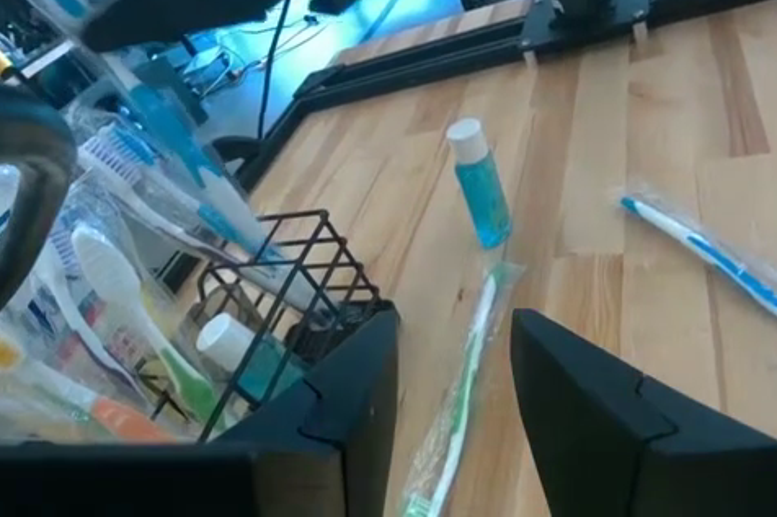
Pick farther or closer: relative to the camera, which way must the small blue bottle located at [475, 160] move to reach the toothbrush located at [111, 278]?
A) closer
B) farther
A
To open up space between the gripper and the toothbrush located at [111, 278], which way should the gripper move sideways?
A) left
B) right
B
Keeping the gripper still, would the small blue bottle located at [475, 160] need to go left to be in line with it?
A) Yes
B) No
A
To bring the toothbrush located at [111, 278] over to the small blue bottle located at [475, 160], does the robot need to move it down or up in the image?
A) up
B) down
A
